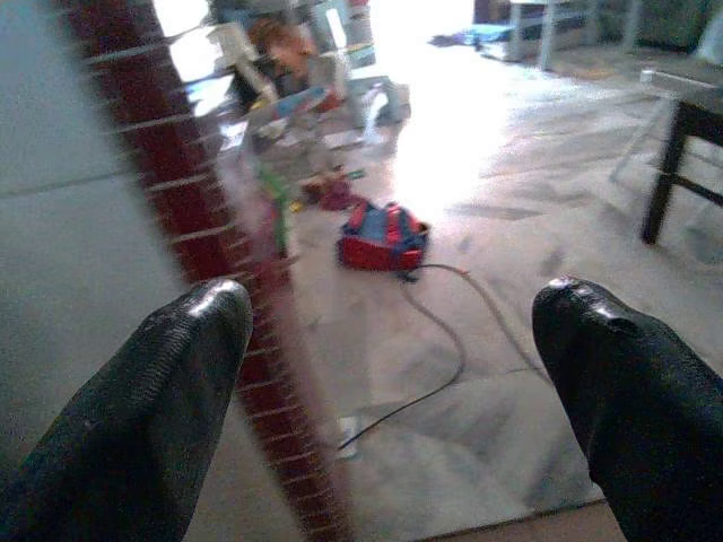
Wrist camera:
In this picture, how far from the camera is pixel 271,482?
0.62 m.
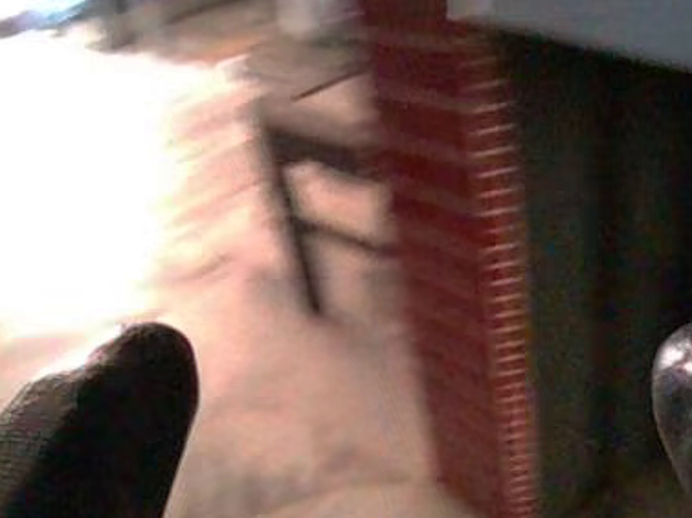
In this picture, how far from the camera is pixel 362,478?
1.05 m.
